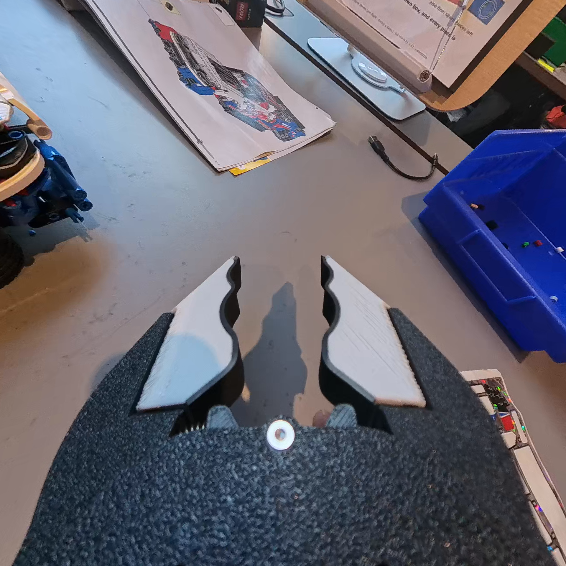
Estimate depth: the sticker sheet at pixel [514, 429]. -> 0.205 m
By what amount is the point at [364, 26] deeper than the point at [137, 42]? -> 0.080 m
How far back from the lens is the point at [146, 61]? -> 0.235 m
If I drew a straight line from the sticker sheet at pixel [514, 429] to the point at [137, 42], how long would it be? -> 0.503 m
